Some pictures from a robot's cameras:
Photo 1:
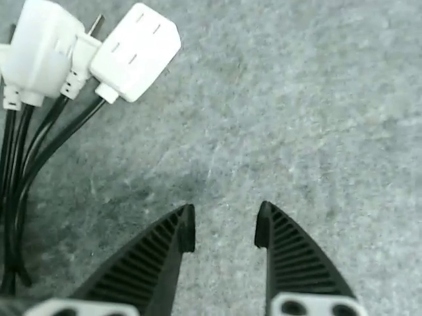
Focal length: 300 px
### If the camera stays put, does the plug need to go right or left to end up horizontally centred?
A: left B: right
B: right

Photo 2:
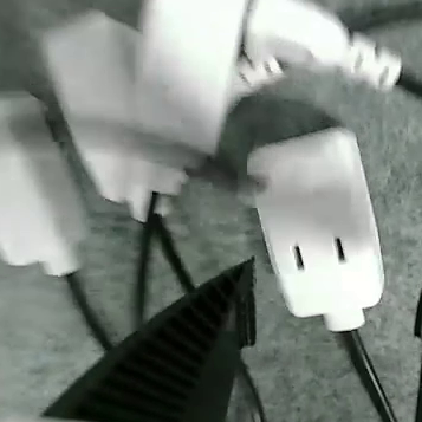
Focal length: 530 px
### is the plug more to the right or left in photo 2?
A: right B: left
A: right

